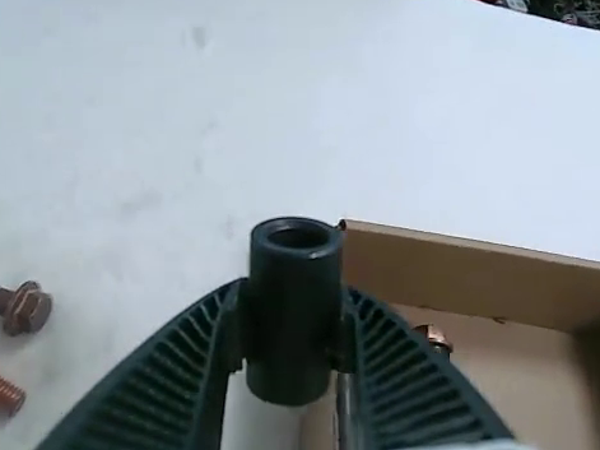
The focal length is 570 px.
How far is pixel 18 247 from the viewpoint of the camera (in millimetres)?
265

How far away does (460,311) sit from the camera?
298 millimetres

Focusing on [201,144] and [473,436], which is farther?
[201,144]

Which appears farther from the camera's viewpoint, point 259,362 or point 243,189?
point 243,189

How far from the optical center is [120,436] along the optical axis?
0.09 meters

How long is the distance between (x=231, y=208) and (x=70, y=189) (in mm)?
79

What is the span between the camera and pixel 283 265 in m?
0.12

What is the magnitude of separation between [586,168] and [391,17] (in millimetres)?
186

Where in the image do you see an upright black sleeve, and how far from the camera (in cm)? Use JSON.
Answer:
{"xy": [293, 344], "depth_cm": 13.1}

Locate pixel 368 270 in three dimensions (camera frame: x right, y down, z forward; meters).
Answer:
(0.033, 0.022, 0.272)

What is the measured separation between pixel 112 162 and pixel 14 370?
11.5 cm

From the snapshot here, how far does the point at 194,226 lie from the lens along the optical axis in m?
0.29

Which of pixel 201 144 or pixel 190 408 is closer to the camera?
pixel 190 408

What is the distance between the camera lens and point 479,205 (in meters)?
0.36

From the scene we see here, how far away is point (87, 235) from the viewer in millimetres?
276

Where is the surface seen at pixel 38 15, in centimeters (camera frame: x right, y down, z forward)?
(-15.9, -12.7, 35.3)

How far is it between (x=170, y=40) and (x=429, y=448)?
339 millimetres

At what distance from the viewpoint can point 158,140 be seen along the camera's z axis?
0.32m
